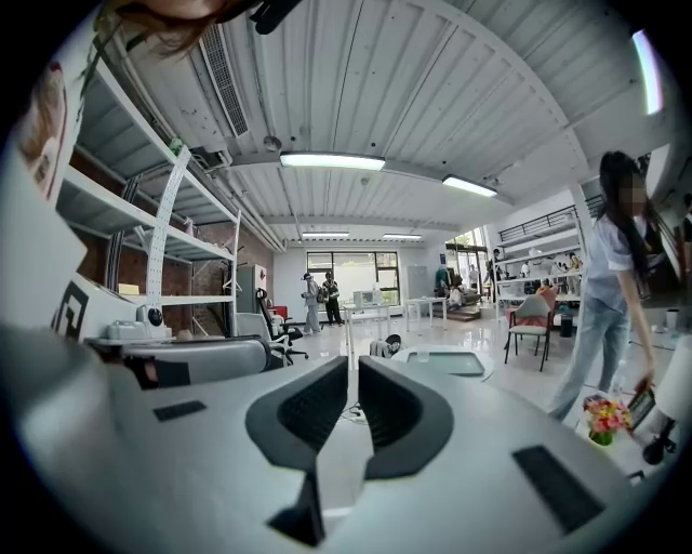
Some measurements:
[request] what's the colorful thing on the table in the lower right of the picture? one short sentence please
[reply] it's a small bunch of colorful flowers.
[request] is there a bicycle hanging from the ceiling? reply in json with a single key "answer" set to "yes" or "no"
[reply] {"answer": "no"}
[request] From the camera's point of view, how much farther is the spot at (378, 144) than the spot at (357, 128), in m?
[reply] ~0.26m
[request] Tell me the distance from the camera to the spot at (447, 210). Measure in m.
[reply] ~3.59m
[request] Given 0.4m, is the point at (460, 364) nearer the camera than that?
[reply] no
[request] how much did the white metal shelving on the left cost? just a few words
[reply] can't tell from a photo
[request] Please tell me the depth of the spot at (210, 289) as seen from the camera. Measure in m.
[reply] ~1.90m
